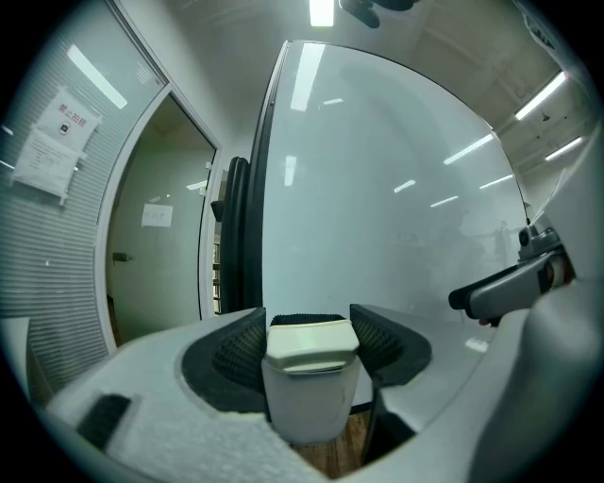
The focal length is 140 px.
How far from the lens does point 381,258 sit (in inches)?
5.66

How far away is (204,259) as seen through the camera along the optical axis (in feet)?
4.038

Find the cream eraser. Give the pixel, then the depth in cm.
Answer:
(311, 345), 6.2 cm

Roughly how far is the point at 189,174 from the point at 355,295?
160.2 centimetres

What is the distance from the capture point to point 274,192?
5.68 inches

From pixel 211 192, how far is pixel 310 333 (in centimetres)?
169.1

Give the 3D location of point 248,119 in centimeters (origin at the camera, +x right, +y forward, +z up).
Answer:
(-75.4, 152.9, 166.2)

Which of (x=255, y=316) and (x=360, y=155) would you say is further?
(x=360, y=155)

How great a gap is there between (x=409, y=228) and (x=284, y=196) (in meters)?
0.152

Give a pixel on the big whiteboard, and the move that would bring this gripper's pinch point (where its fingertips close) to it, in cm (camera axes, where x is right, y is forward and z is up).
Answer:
(377,189), offset (8.1, 4.4, 11.5)

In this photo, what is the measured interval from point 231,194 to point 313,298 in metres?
0.131

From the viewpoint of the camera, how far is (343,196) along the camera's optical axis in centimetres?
14.9

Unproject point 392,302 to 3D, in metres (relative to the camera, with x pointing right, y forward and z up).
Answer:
(0.101, 0.141, -0.071)

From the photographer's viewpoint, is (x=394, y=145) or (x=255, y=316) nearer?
(x=255, y=316)

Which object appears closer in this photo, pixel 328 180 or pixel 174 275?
pixel 328 180

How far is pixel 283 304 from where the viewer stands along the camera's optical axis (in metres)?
0.130

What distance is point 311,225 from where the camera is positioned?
0.143 meters

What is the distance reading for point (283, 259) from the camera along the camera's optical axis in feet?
0.447

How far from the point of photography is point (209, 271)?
1.255m
